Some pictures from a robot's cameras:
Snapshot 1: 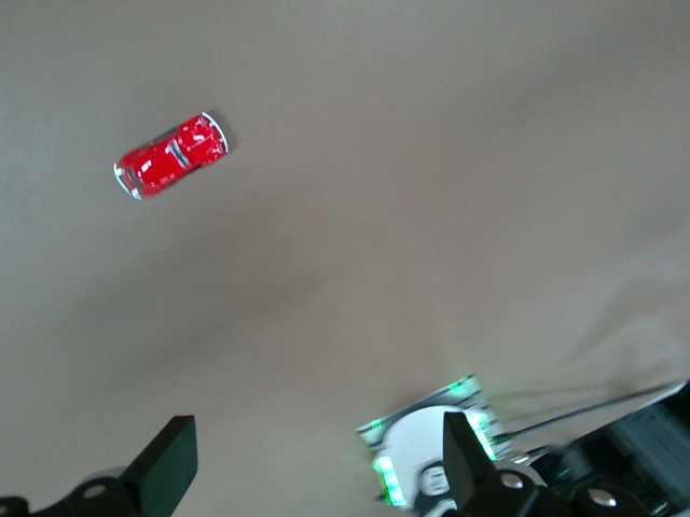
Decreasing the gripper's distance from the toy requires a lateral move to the left.
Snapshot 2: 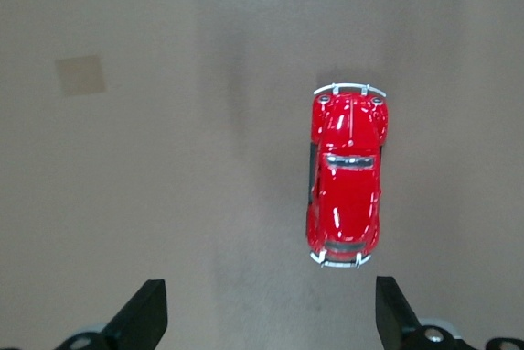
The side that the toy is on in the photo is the right.
